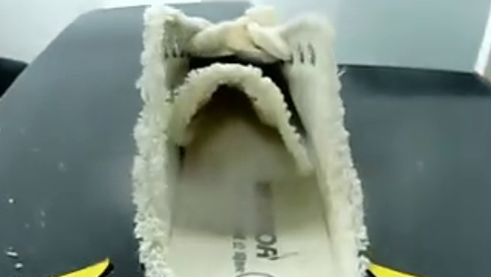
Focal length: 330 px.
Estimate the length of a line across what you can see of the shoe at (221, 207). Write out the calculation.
True size ≈ 7.4 cm
Opposite edges: (135, 207), (362, 207)
Apparent size = 362 − 135 = 227 px
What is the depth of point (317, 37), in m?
0.121
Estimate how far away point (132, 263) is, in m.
0.143
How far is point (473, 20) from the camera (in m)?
0.363
